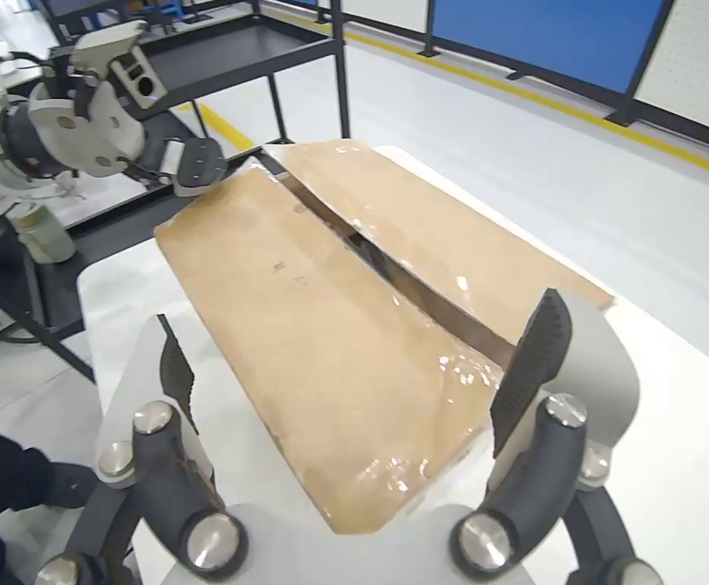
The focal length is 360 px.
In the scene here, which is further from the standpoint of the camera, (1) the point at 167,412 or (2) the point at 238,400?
(2) the point at 238,400

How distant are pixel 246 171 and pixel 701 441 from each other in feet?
1.71

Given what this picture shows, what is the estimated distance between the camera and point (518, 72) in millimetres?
2245

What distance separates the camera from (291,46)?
69.6 cm

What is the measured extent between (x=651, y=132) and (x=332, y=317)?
2.41m

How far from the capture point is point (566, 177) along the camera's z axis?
1607 millimetres

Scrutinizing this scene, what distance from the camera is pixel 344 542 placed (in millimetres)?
61

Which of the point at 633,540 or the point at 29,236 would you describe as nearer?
the point at 633,540

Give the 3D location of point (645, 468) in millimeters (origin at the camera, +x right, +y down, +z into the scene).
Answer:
(270, 168, 325)

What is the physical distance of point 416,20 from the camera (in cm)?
256.3

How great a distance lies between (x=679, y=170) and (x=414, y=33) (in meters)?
2.08

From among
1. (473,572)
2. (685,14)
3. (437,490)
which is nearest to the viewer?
(473,572)

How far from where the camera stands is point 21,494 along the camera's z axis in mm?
733

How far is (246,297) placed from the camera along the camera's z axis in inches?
10.58

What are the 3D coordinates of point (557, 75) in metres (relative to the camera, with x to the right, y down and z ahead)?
(1.222, -1.296, 2.051)

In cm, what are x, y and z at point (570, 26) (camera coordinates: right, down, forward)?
(120.0, -147.2, 184.4)

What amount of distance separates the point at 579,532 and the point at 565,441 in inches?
1.05

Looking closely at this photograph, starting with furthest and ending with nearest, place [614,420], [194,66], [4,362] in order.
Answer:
[4,362], [194,66], [614,420]

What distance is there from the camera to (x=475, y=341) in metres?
0.23

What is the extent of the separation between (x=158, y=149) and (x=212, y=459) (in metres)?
0.29

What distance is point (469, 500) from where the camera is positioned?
0.32 metres

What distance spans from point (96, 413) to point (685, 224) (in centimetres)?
218.0

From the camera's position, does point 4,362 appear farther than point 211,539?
Yes
